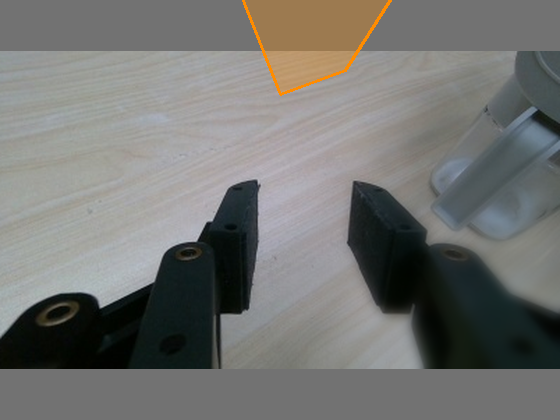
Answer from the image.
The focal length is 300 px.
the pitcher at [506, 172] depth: 0.148 m.
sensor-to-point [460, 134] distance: 0.278 m.
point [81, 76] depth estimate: 0.237 m.
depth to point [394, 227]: 0.080 m.
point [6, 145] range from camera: 0.188 m.
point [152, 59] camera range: 0.265 m.
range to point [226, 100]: 0.249 m.
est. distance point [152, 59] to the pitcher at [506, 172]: 0.279 m.
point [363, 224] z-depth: 0.099 m.
